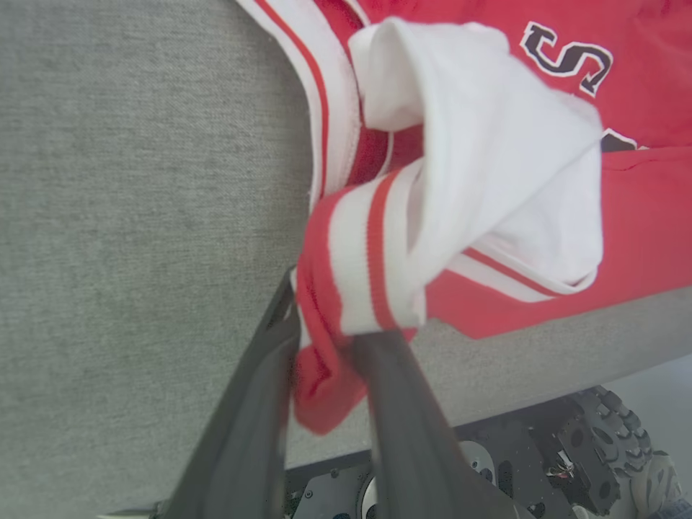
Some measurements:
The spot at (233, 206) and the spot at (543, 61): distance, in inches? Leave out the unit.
6.6
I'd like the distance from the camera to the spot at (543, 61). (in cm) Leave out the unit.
17.4
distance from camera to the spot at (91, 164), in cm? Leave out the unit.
12.3
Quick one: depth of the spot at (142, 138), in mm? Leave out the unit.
128
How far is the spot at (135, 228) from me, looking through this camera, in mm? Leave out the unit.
130
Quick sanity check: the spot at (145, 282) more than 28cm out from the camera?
no
